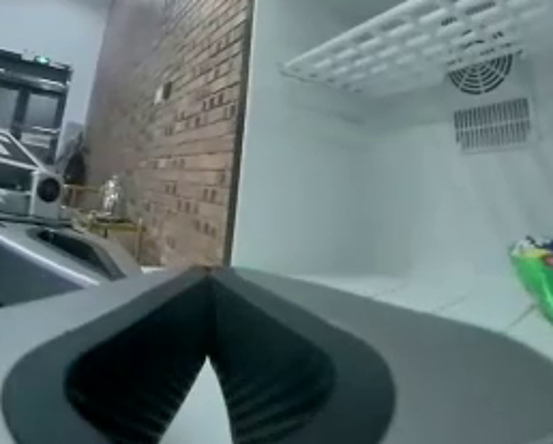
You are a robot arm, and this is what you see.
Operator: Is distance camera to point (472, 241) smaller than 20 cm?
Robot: no
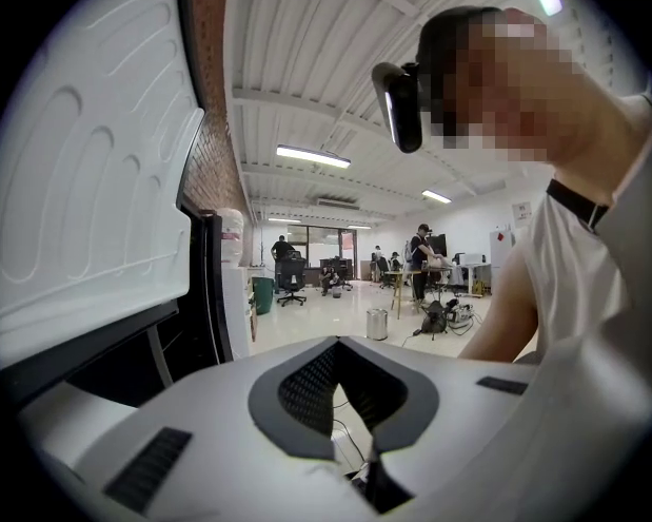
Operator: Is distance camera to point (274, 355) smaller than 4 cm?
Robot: no
